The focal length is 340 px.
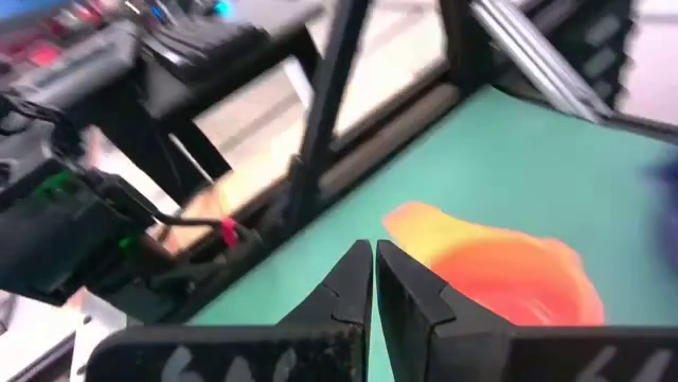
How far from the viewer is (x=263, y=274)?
0.929ft

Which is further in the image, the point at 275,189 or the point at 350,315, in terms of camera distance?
the point at 275,189

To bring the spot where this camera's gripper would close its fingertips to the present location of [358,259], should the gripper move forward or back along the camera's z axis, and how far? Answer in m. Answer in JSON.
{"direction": "back", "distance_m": 0.021}

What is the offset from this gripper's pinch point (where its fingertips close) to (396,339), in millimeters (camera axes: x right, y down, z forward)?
(2, 14, -31)

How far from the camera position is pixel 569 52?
37.0cm

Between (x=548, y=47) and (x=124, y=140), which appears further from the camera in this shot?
(x=124, y=140)

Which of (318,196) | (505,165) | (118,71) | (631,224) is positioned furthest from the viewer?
(118,71)

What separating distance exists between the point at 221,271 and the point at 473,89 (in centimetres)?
29.0

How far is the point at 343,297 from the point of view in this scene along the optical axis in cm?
6.8

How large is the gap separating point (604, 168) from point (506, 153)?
6.5cm

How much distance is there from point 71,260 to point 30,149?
7.5 centimetres

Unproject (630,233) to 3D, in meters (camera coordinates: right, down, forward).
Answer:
(0.167, 0.023, 0.196)

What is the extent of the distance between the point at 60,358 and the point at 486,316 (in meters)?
0.372

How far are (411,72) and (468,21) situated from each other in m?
0.109

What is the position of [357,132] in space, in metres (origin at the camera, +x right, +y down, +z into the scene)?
(0.016, -0.064, 0.355)

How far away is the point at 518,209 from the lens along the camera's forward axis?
23.5 cm

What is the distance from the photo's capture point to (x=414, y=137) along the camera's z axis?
0.326 m

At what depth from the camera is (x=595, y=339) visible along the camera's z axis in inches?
1.38

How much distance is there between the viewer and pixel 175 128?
58.5 centimetres

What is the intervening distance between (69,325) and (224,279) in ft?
0.539

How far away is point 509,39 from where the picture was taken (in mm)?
285

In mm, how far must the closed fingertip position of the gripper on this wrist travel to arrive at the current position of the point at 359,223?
172

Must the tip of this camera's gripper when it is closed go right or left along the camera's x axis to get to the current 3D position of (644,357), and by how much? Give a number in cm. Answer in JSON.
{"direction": "right", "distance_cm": 2.2}

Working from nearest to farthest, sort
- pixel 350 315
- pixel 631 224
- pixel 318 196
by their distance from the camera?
pixel 350 315, pixel 631 224, pixel 318 196

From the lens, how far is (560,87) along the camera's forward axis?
0.275 m

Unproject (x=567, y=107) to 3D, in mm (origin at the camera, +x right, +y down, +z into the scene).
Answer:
(184, -71, 278)

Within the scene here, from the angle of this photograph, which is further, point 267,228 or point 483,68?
point 483,68
